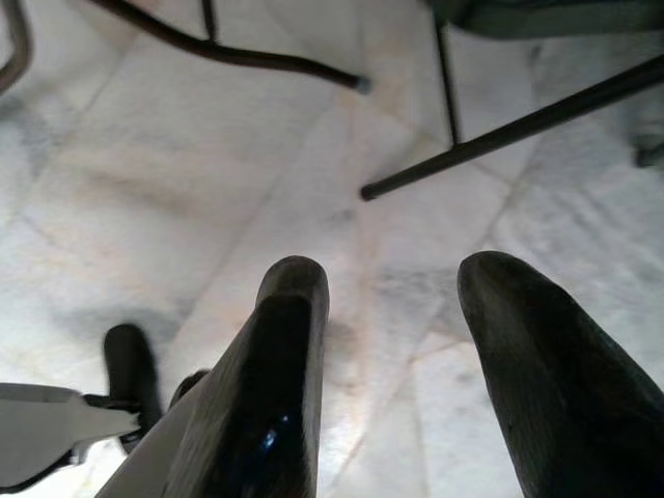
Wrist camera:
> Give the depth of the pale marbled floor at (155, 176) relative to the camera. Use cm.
62.9 centimetres
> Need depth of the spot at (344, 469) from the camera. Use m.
0.640 metres
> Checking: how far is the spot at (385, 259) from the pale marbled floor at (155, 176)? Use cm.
37.2 centimetres
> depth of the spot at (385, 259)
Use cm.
64.9 centimetres
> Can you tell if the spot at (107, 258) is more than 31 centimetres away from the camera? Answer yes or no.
Yes
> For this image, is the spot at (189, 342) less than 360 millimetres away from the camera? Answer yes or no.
No
